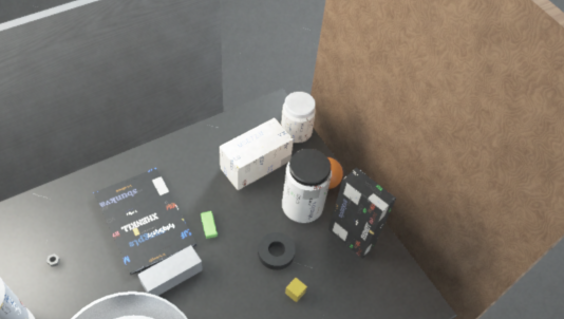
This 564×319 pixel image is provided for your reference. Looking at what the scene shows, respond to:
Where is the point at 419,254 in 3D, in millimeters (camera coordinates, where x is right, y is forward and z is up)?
(303, 1241, -208)

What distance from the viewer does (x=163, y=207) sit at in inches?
43.11

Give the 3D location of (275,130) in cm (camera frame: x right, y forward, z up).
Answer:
(-1.4, 113.9, 5.8)

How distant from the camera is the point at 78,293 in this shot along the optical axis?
3.257 ft

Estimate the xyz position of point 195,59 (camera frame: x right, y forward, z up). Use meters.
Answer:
(-0.238, 1.587, 0.276)

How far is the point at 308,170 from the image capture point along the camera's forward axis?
3.300 feet

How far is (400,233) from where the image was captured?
1.282 m

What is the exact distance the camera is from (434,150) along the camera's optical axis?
1050 millimetres

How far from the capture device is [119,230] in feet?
3.476

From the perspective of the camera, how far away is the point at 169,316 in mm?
954

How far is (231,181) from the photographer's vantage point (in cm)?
114.5

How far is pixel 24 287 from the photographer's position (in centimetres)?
99.2
